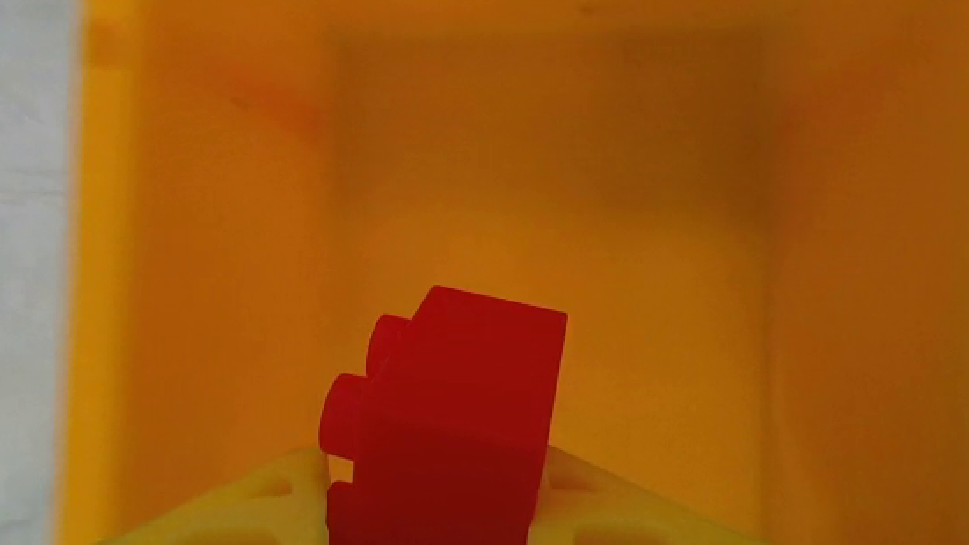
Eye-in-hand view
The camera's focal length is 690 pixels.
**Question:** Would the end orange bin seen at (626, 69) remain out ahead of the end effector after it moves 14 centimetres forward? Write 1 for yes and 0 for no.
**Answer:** 0

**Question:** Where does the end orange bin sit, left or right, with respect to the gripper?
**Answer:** right

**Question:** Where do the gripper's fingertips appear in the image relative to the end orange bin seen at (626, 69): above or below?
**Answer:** below

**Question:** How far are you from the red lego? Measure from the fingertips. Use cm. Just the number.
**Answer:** 3.2

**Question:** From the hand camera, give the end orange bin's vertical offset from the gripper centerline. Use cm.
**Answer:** up 3.8

